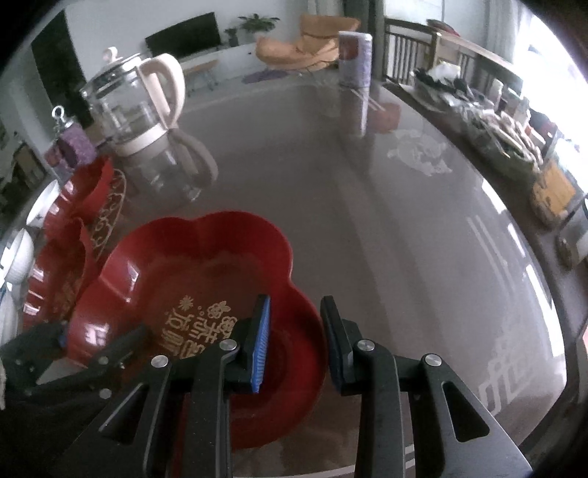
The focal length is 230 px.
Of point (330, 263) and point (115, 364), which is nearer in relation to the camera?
point (115, 364)

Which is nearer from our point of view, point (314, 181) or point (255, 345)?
point (255, 345)

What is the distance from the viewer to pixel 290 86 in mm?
386

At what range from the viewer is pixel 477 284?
0.464 feet

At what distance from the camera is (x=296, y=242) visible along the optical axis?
184 millimetres

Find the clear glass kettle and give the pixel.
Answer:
[125,110]

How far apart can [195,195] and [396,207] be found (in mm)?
207

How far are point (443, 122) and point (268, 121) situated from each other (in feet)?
1.39

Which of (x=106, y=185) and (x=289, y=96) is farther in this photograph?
(x=289, y=96)

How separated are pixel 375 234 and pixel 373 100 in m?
0.30

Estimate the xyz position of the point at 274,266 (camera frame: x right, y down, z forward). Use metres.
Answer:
(-0.009, 0.013, 0.130)

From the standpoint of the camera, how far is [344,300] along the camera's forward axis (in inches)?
6.04

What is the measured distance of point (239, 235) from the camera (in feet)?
0.47

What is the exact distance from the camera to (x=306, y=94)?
35.4 centimetres

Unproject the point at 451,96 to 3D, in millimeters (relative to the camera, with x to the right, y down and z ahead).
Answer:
(442, -403, 403)

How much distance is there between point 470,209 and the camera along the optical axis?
18.3cm

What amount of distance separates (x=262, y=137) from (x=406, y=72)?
200.2 centimetres

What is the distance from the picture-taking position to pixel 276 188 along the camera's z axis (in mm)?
221
